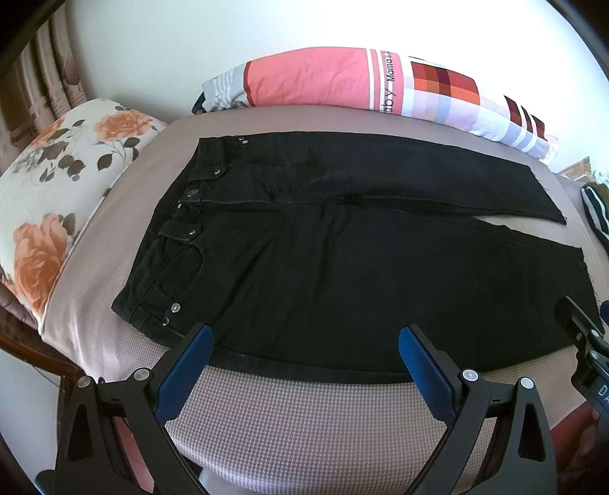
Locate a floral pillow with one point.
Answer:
(57,183)

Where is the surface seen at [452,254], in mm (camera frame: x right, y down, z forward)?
(174, -3, 235)

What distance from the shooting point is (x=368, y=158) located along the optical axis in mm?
327

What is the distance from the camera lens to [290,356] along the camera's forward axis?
18.8cm

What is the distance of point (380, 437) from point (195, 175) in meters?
0.393

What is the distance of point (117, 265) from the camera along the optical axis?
0.257 meters

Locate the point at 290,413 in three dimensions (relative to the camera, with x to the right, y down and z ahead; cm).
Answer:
(-1.2, 12.9, 16.3)

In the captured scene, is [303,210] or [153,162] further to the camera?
[153,162]

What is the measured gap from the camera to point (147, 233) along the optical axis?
0.869 feet

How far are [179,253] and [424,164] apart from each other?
37.8 centimetres

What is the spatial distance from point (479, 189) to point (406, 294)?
255mm

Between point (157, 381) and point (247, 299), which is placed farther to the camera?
point (247, 299)

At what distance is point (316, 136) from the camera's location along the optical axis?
1.238 ft

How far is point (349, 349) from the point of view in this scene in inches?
7.48

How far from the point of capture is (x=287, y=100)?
0.471 metres

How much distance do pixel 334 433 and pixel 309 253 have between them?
0.176m

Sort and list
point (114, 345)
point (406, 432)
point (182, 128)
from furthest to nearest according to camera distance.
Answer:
1. point (182, 128)
2. point (114, 345)
3. point (406, 432)

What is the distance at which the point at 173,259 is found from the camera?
23.5 cm
